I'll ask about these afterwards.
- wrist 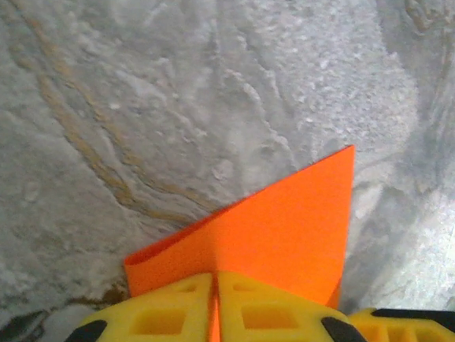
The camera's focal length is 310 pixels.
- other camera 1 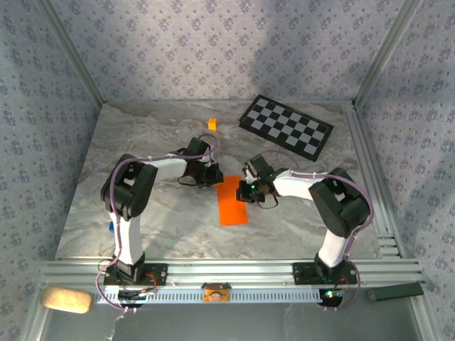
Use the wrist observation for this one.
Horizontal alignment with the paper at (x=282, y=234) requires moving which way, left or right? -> right
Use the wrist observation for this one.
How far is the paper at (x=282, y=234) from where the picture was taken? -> approx. 4.2 inches
